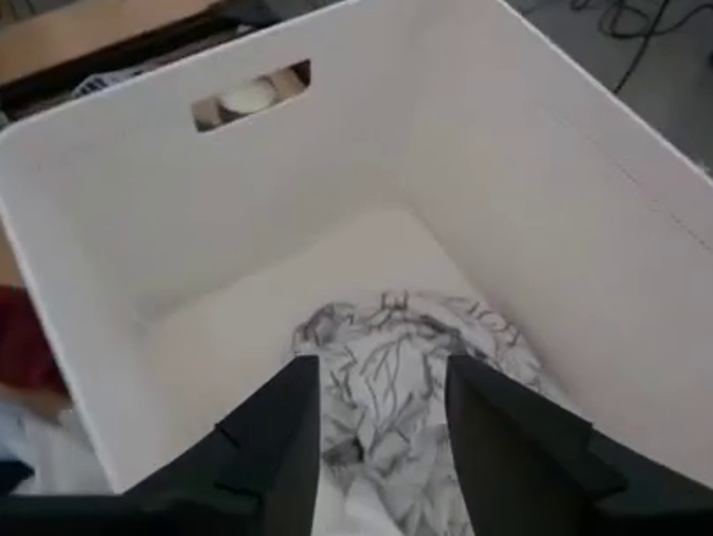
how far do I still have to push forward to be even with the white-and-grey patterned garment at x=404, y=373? 22.9 cm in the pointing direction.
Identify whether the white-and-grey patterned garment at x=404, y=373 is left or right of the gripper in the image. Right, I think.
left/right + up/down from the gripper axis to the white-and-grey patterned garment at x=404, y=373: You'd move 3.7 cm to the right and 13.1 cm down.
